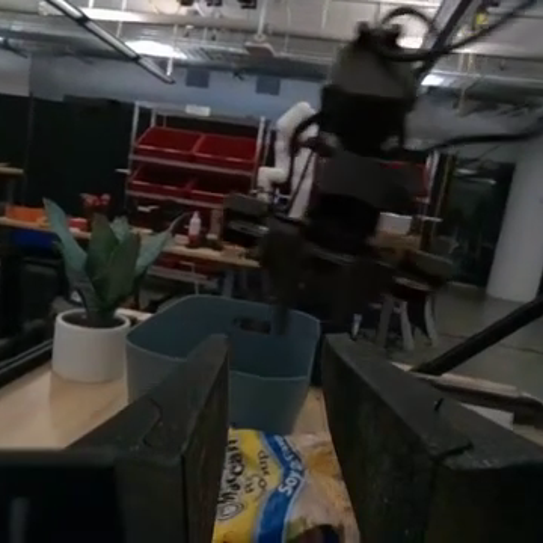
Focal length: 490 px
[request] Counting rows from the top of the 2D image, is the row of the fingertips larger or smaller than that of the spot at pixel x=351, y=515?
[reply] The row number is smaller for the fingertips.
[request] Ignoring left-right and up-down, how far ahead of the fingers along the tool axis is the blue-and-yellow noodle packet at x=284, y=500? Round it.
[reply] 15 centimeters more.
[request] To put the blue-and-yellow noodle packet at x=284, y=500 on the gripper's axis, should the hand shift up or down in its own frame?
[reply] Move down.
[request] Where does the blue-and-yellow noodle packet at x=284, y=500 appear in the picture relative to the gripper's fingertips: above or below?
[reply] The blue-and-yellow noodle packet at x=284, y=500 appears below the gripper's fingertips in the picture.
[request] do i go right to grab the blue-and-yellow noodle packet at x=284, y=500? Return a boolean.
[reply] true
